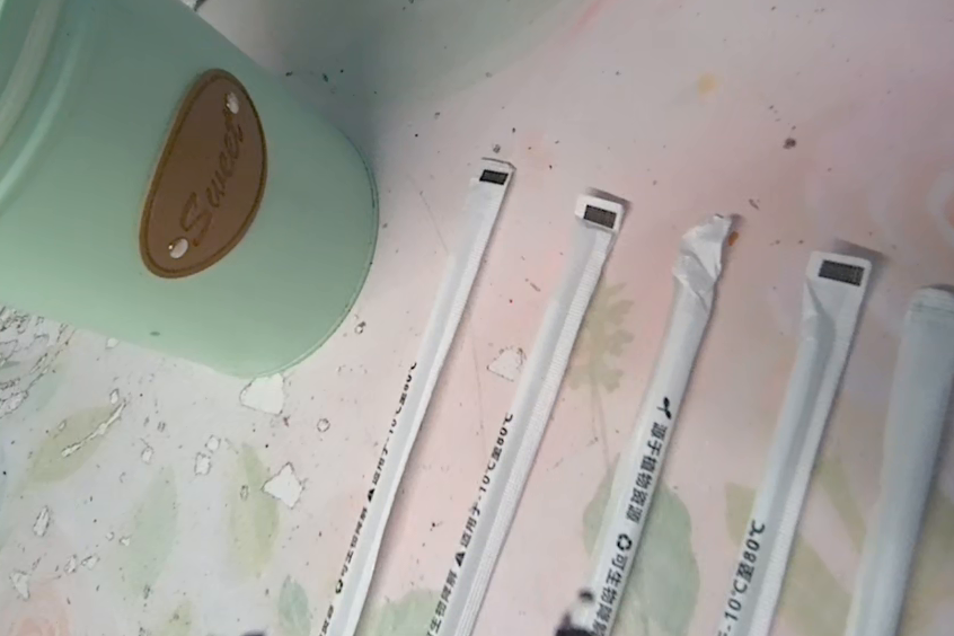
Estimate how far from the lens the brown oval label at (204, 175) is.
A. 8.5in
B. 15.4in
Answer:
A
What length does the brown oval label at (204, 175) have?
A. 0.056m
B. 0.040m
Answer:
A
